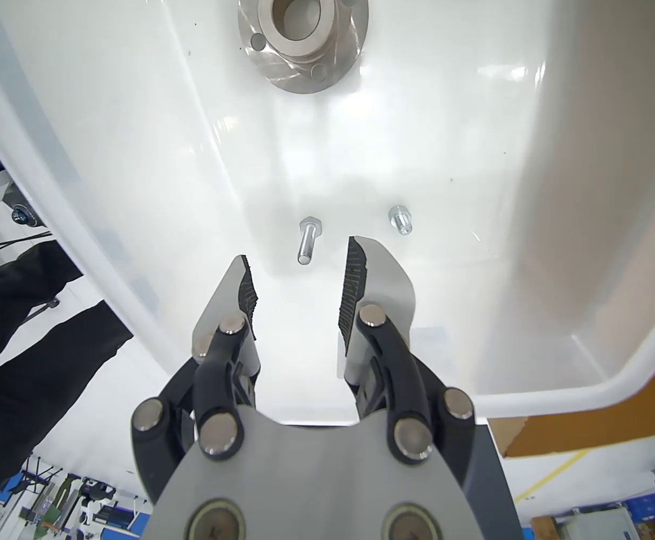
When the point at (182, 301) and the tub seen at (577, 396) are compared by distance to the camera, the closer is the tub seen at (577, 396).
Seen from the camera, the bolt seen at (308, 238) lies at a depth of 0.162 meters.
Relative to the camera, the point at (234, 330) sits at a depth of 0.082 meters.
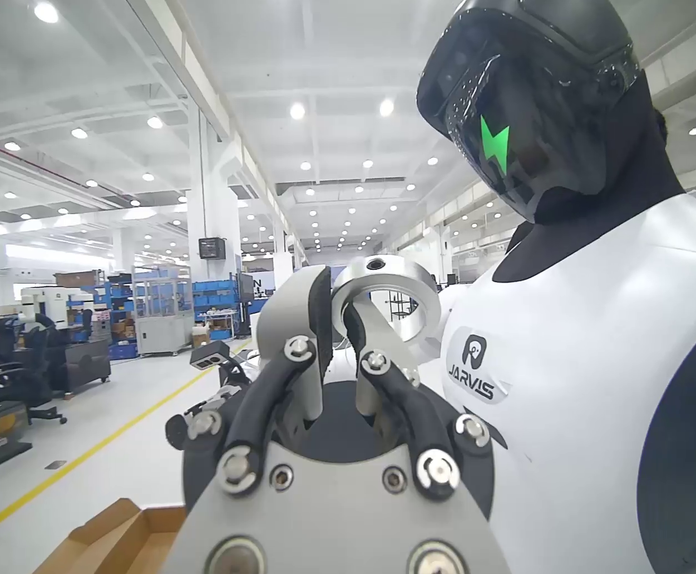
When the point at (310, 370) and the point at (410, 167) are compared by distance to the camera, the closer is the point at (310, 370).
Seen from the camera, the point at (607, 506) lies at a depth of 0.146 meters.
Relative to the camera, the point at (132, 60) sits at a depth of 3.761 meters.
